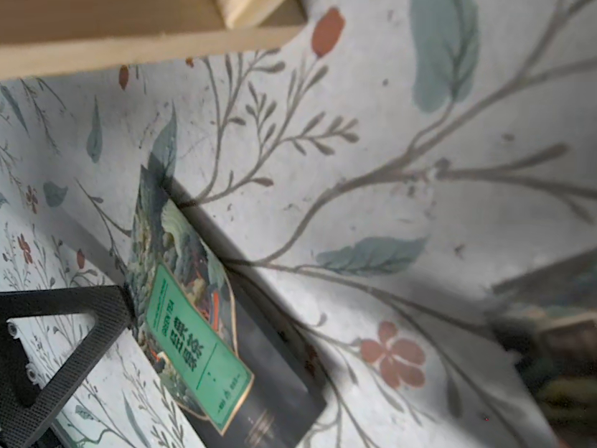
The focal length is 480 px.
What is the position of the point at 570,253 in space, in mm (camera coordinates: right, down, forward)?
(42, 4, 83)

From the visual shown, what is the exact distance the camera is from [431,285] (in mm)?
101

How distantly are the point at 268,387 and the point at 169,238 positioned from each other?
0.176ft

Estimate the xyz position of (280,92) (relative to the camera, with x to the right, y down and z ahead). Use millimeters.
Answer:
(-5, -29, 113)

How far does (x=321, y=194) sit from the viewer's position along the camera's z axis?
113mm

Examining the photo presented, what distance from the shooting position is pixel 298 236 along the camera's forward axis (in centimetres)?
12.2

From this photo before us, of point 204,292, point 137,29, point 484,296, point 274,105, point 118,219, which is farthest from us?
point 118,219

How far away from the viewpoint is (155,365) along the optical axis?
19.1 cm

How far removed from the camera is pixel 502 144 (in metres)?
0.085

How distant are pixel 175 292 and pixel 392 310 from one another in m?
0.076

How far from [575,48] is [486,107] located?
0.046ft

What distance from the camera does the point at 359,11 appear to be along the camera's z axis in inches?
3.75

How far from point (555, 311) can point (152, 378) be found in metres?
0.163

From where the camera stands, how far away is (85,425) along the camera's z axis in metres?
0.280

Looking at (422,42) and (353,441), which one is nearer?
(422,42)

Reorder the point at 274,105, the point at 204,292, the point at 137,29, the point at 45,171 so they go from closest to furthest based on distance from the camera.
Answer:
the point at 137,29 < the point at 274,105 < the point at 204,292 < the point at 45,171

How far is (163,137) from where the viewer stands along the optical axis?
14.8 centimetres

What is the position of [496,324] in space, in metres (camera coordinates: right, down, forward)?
(0.034, 0.017, 0.091)

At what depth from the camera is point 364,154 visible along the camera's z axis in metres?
0.103

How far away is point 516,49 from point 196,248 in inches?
3.82

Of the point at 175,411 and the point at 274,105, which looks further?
the point at 175,411

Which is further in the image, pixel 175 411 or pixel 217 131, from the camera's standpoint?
pixel 175 411
